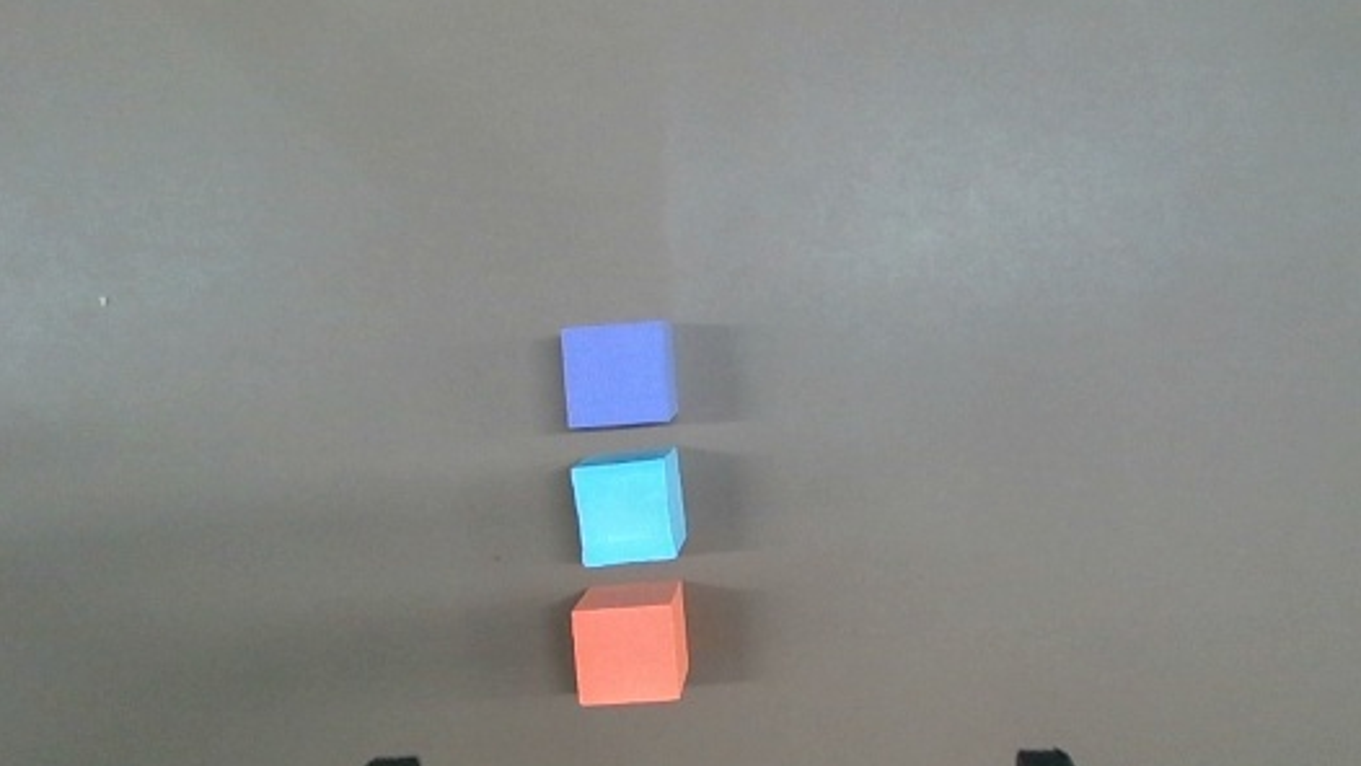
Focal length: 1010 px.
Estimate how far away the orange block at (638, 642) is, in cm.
61.9
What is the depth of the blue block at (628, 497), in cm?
61.2
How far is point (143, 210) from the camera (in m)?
0.653
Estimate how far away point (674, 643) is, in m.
0.615
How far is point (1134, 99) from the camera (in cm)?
64.3
